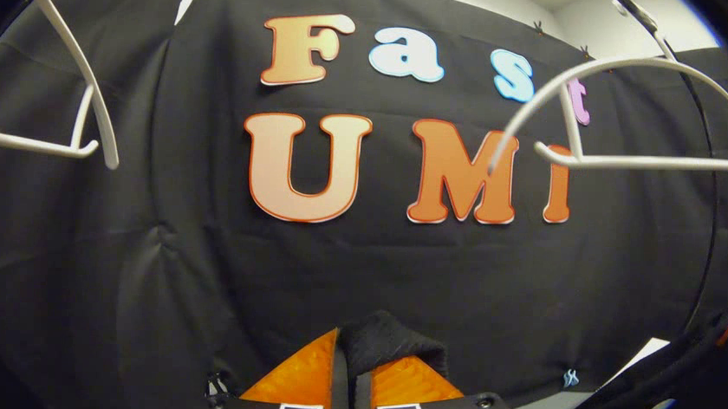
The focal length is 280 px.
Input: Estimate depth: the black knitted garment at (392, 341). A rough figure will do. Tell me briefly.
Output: About 0.11 m.
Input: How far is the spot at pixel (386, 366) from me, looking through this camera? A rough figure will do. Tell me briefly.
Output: Somewhere near 0.10 m.
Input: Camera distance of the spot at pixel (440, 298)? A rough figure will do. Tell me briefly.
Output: Roughly 0.70 m from the viewpoint.
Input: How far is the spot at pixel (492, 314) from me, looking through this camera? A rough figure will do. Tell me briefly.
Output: It's 0.70 m away.
